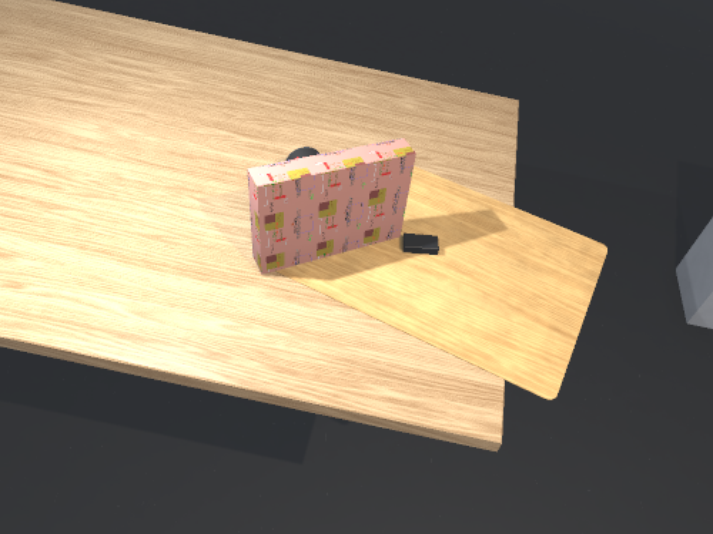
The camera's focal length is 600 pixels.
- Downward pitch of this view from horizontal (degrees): 47°
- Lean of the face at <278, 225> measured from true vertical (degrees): 0°
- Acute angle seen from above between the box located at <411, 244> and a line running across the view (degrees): 1°
